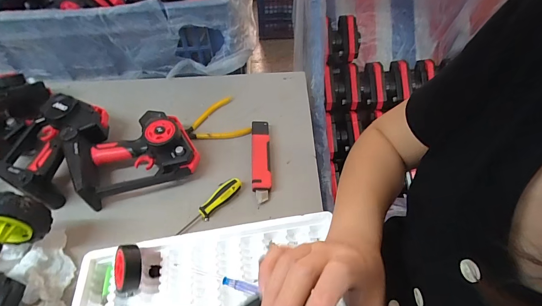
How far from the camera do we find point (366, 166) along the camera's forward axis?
0.40 meters

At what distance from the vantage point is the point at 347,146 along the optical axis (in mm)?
936

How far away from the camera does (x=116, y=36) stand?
0.66 metres

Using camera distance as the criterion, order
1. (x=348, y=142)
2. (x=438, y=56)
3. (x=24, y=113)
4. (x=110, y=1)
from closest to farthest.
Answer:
(x=24, y=113) < (x=110, y=1) < (x=348, y=142) < (x=438, y=56)

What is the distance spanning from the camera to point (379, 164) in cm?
39.2

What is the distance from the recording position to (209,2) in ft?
2.06

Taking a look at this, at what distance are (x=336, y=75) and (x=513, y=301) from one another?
991mm

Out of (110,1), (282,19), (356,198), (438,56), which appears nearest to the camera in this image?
(356,198)

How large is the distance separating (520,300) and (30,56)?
3.050ft

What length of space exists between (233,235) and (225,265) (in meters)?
0.04

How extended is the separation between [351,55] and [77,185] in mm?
854

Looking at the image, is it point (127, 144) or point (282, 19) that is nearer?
point (127, 144)

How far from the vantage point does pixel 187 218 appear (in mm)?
492

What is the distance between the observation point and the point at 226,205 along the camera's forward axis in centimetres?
48.8

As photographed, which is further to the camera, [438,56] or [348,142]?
[438,56]

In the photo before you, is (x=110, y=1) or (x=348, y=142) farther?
(x=348, y=142)

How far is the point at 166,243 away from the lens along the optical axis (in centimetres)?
41.2

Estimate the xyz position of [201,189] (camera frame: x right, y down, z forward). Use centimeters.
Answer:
(-11.9, 6.3, 51.8)

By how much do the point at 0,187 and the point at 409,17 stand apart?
1250mm

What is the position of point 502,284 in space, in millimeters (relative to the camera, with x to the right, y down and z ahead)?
(157, 90, 211)

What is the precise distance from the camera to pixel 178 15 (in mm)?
630

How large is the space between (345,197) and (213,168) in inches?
10.43

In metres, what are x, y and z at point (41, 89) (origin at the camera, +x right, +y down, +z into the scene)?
(-0.473, -0.129, 0.622)
